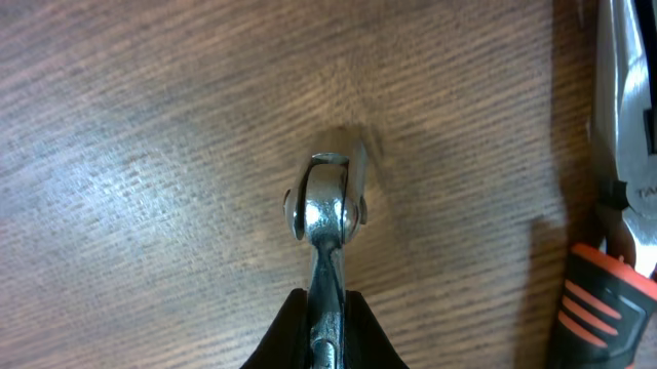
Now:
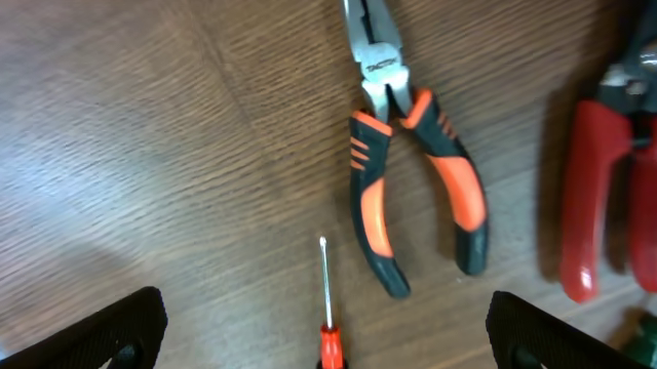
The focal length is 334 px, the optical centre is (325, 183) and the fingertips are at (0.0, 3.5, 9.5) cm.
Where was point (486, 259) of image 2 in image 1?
out of view
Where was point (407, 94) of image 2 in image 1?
out of view
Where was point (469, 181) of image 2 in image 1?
out of view
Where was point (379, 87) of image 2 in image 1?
[652, 223]
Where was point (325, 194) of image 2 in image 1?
[503, 350]
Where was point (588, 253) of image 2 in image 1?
out of view
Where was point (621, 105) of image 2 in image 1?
out of view
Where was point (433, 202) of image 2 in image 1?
out of view
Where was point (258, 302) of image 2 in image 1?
out of view
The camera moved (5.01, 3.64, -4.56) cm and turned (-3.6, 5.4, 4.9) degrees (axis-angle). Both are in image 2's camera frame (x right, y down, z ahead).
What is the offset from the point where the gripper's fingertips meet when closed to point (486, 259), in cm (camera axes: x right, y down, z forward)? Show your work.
Match in image 1: out of view, so can't triangulate
Estimated depth ≈ 15.6 cm
Right of the camera = (x - centre x) × depth / focal length = (486 - 325) × 15.6 / 334 = 7.5 cm
Down from the camera = (y - centre y) × depth / focal length = (259 - 183) × 15.6 / 334 = 3.5 cm
From the fingertips = (right, down, depth) - fingertips = (7.5, 3.5, 15.6) - (0.0, 3.5, 9.5) = (7.5, 0.0, 6.1) cm
Between the fingers? no
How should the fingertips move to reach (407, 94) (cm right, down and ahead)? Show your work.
Match in image 1: out of view, so can't triangulate
Estimated depth ≈ 13.4 cm
Right of the camera = (x - centre x) × depth / focal length = (407 - 325) × 13.4 / 334 = 3.3 cm
Down from the camera = (y - centre y) × depth / focal length = (94 - 183) × 13.4 / 334 = -3.6 cm
From the fingertips = (right, down, depth) - fingertips = (3.3, -3.6, 13.4) - (0.0, 3.5, 9.5) = (3.3, -7.1, 3.9) cm
Between the fingers? no
